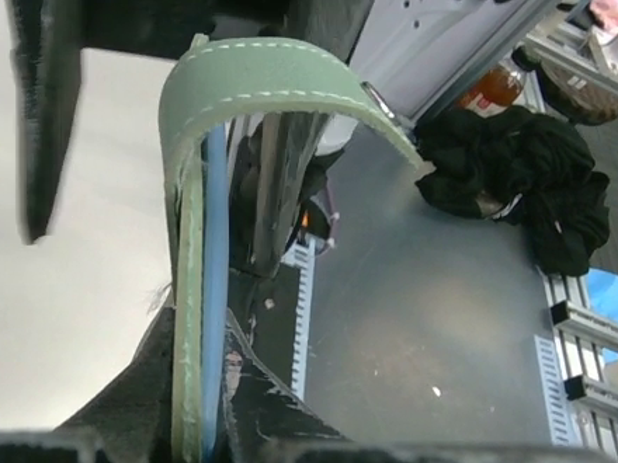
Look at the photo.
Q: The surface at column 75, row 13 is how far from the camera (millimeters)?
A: 153 millimeters
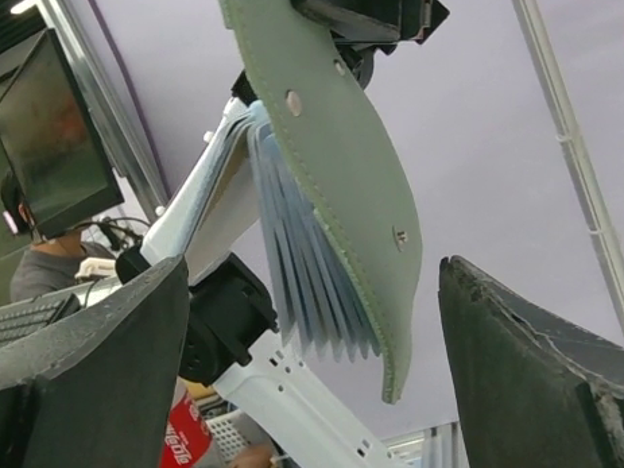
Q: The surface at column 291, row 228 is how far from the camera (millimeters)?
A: 157 millimeters
